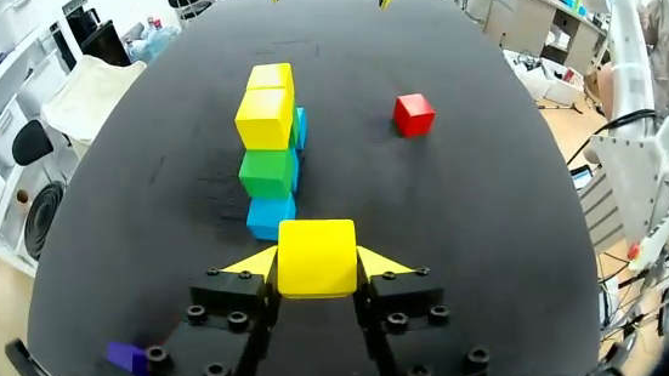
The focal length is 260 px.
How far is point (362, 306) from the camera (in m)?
0.081
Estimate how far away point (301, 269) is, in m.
0.092
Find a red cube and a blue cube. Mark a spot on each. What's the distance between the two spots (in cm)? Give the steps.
Red cube: at (414, 114), depth ≈ 23.0 cm
Blue cube: at (268, 211), depth ≈ 17.9 cm
Gap in the image plane ≈ 15.0 cm
Depth gap = 23.0 − 17.9 = 5.1 cm
Straight-line distance = √(gap in the image plane² + depth gap²) = √(15.0² + 5.1²) = 15.8 cm
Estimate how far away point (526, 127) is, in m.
0.250
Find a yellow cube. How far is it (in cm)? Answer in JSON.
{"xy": [317, 250], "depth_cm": 9.7}
